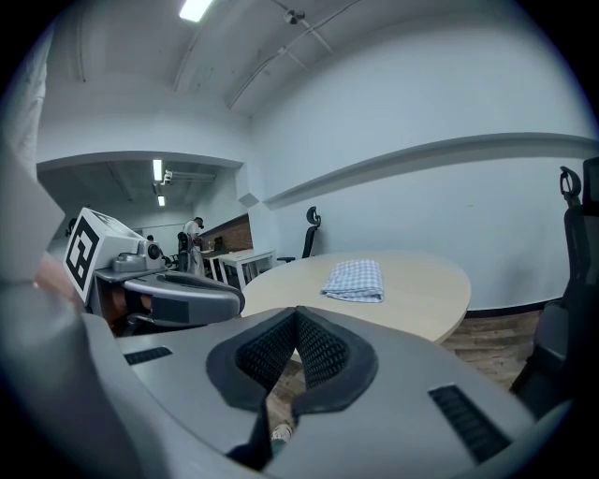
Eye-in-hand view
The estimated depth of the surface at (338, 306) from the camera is 15.0 inches.
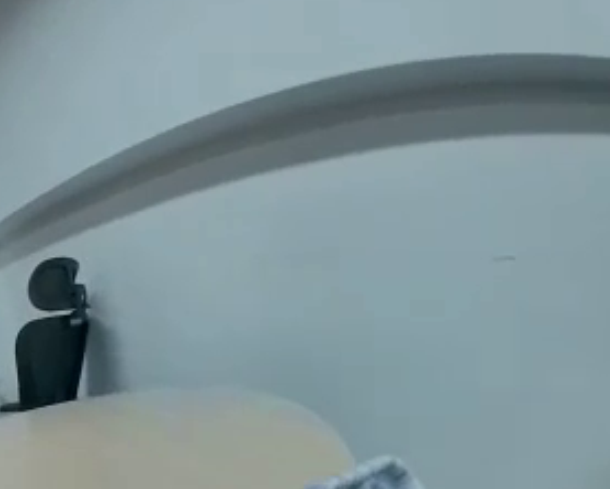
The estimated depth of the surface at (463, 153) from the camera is 36.3 inches.
